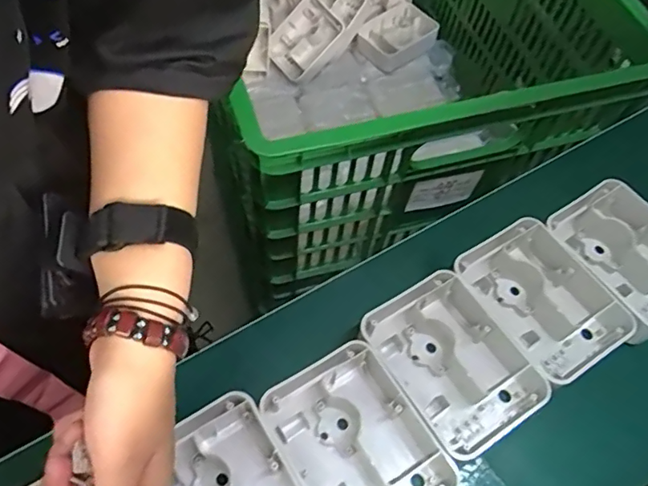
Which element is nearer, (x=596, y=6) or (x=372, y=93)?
(x=596, y=6)

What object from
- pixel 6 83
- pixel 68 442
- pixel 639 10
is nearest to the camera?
pixel 6 83

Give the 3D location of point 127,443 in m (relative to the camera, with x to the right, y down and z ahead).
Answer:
(-0.089, 0.091, 0.237)

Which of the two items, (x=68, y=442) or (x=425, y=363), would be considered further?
(x=425, y=363)

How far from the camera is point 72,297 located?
299 mm

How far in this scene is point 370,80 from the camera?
956mm

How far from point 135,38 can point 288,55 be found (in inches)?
27.72

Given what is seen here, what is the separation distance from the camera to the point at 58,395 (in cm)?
45.9

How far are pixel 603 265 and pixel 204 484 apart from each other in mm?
393

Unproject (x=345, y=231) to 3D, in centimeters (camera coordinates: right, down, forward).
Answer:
(2.6, -1.5, 66.2)

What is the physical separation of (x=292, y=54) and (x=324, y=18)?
81 mm

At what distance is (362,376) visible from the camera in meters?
0.428

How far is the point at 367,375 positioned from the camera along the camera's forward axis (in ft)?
1.404

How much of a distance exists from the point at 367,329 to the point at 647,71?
1.279 ft

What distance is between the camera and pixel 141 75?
28.5 centimetres

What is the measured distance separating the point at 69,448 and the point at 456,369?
11.61 inches

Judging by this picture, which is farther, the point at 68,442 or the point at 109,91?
the point at 109,91

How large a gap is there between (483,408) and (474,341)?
57 millimetres

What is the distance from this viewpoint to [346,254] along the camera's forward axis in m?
0.731

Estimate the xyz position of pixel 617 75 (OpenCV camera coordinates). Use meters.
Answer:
(0.287, -0.164, 0.529)

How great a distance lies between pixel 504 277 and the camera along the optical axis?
0.483m

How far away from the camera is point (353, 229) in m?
0.663

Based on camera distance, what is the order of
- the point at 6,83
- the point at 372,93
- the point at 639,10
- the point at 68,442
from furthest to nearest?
the point at 372,93 → the point at 639,10 → the point at 68,442 → the point at 6,83
